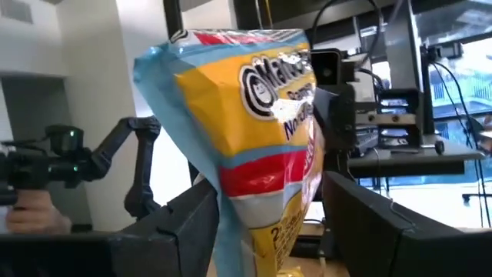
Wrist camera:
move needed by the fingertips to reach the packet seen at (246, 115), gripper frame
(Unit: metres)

left: 0.01m, up: 0.03m and back: 0.01m

